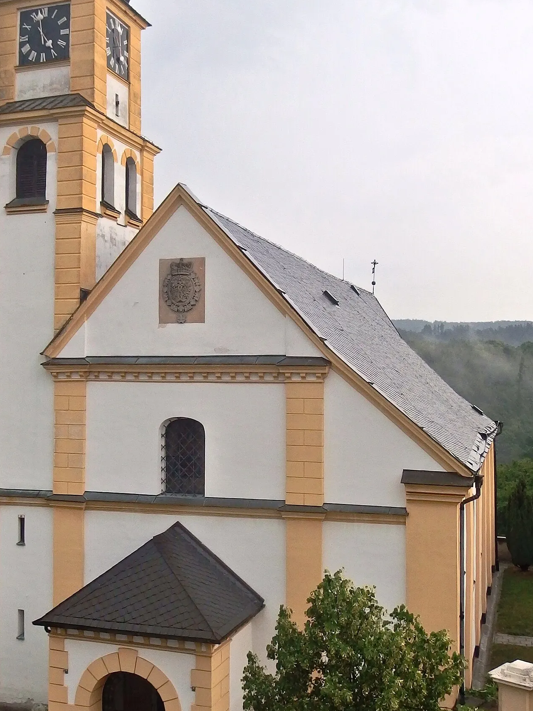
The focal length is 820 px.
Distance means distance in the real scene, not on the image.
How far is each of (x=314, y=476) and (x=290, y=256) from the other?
333 inches

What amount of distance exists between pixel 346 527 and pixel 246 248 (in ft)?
20.8

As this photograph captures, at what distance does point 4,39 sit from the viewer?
20486mm

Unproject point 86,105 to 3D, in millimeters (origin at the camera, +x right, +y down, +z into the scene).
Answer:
(-4327, -6009, 19357)

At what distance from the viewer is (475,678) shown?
69.7 ft

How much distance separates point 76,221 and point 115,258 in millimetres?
1594

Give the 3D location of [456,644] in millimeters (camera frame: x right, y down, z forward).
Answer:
(3651, 5592, 16423)

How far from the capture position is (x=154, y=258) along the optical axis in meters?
18.3

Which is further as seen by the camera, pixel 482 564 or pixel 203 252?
pixel 482 564

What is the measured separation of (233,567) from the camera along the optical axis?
17.5m

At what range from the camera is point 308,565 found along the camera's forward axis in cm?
1700

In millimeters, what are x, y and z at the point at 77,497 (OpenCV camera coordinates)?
(-4319, 3246, 18662)

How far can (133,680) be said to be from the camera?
712 inches

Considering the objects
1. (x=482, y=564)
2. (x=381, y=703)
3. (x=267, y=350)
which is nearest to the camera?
(x=381, y=703)

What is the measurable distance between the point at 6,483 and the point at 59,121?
29.0 feet

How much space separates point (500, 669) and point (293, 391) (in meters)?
6.43

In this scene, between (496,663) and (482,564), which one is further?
(482,564)

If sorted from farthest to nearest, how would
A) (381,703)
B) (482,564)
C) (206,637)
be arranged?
(482,564)
(206,637)
(381,703)

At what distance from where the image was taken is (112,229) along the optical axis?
69.3ft

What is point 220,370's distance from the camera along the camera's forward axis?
17.8 m

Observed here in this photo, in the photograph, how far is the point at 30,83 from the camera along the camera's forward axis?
20.4 metres

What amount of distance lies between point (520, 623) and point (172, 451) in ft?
50.7

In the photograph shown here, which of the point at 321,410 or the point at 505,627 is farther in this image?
the point at 505,627
